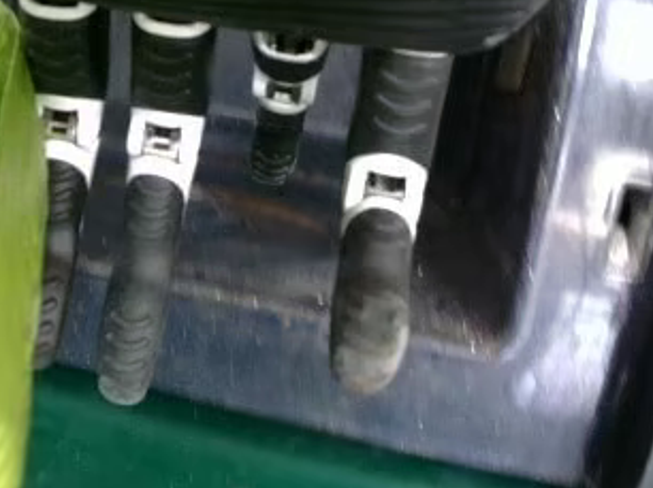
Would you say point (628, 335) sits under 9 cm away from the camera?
No.

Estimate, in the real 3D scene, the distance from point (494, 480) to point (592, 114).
10.9 cm.

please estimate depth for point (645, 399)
20.9 cm.

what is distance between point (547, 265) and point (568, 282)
0.8 cm.

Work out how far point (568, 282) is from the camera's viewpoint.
21.6 cm.

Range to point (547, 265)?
21.6 cm.

